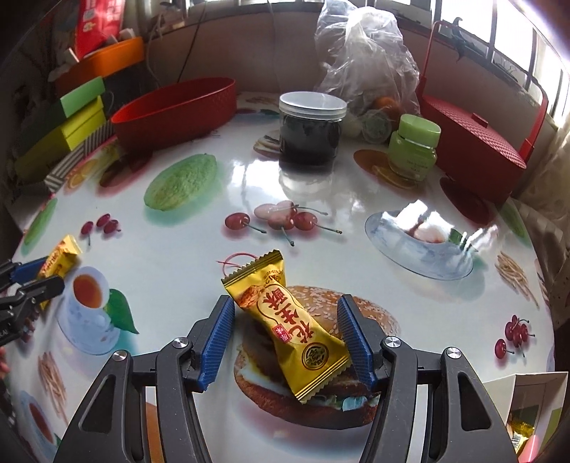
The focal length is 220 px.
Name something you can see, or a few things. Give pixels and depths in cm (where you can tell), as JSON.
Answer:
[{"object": "clear plastic bag", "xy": [363, 57]}, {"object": "paper box", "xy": [527, 402]}, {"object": "small green jar", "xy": [413, 146], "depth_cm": 18.1}, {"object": "clear lid", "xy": [313, 103]}, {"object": "handle", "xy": [536, 126]}, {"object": "red oval bowl", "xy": [175, 107], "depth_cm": 20.4}]

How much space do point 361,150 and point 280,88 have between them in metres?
0.28

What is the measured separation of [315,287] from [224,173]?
0.463 ft

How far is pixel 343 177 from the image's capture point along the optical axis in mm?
200

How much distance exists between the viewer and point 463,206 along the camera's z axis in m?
0.19

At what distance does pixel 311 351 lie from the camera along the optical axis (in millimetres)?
96

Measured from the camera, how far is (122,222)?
16.5 cm

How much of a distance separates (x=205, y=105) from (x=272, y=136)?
10.0cm

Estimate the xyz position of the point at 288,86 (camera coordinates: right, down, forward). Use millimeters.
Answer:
(9, -326, 376)

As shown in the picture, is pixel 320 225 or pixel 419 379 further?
pixel 320 225

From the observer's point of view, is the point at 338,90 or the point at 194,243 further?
the point at 338,90

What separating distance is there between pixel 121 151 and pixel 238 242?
0.923ft

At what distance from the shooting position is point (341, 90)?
0.723 feet

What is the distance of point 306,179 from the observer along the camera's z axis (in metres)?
0.20

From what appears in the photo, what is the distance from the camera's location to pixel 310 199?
0.18 meters

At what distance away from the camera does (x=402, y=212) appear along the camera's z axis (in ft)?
0.57

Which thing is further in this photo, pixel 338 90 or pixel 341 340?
pixel 338 90

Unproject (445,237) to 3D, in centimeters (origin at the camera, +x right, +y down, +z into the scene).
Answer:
(14.6, -0.4, 15.9)
